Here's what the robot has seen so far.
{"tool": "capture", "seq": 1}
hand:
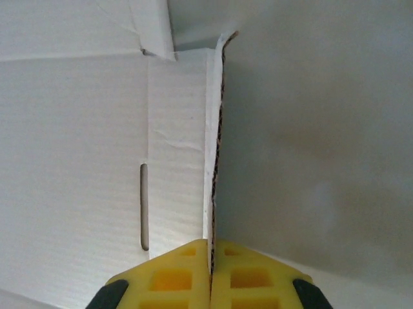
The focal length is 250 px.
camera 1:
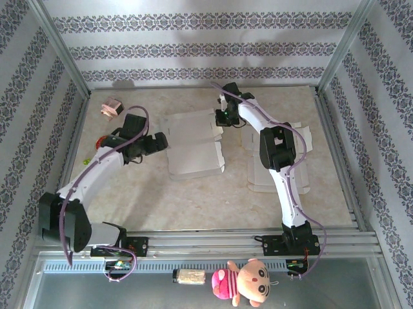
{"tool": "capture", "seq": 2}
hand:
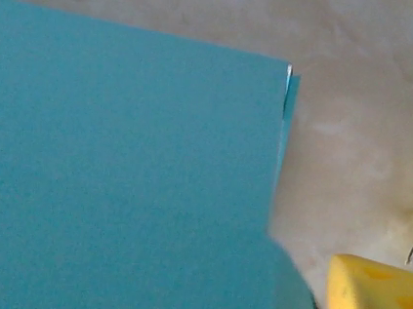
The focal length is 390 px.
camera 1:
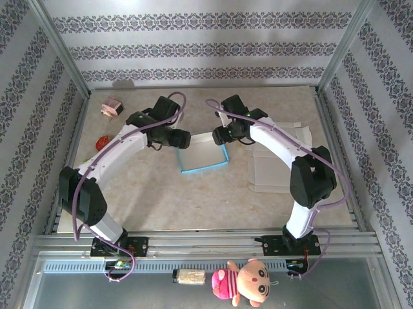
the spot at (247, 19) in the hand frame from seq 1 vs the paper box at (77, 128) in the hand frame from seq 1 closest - The spot at (247, 19) in the hand frame from seq 1.
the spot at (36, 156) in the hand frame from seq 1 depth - 127 mm.
